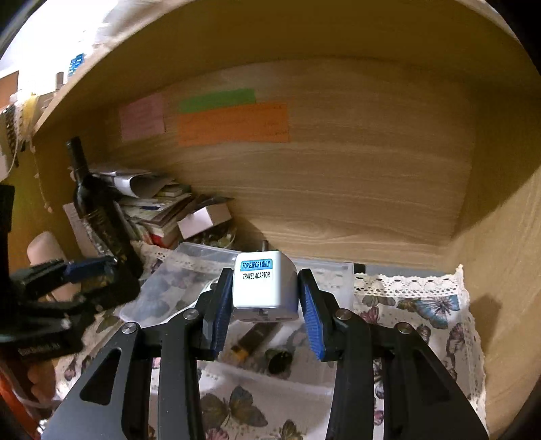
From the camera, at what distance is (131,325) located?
0.067m

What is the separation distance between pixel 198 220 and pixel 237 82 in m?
0.233

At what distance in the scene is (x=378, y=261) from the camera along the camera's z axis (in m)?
0.352

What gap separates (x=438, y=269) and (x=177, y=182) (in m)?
0.535

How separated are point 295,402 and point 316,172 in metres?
0.315

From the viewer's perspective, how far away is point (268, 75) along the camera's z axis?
24.8cm

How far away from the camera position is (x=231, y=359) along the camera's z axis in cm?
21.6

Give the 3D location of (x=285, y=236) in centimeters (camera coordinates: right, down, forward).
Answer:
(3.9, 2.3, 39.0)

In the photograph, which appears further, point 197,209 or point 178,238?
point 178,238

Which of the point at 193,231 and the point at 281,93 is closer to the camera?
the point at 281,93

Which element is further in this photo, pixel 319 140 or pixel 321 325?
pixel 319 140

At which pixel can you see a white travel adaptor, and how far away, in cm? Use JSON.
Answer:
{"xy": [262, 287], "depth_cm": 9.6}

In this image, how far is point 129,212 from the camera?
12.25 inches

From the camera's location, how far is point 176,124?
0.331 meters

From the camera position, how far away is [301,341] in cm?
23.4

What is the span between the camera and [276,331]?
250mm

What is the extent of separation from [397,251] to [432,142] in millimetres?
205

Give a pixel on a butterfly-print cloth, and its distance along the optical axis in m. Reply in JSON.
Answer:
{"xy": [422, 311], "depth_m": 0.228}

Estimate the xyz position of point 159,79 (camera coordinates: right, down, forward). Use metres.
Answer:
(-0.178, -0.244, 0.254)
